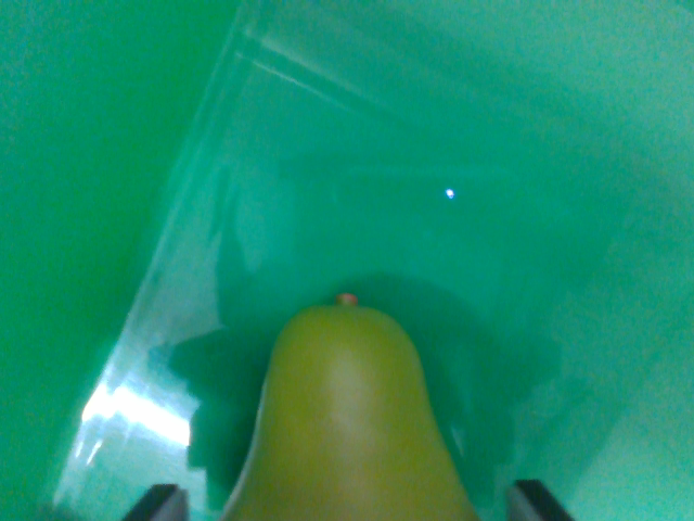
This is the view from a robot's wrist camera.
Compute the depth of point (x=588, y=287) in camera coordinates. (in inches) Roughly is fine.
Approx. 6 in

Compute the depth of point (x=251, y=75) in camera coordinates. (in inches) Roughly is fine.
Approx. 6 in

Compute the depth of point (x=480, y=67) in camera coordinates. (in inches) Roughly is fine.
Approx. 6 in

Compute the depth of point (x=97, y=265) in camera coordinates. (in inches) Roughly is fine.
Approx. 5 in

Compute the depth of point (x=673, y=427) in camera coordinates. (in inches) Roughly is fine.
Approx. 6 in

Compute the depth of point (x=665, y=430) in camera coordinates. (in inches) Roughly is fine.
Approx. 6 in

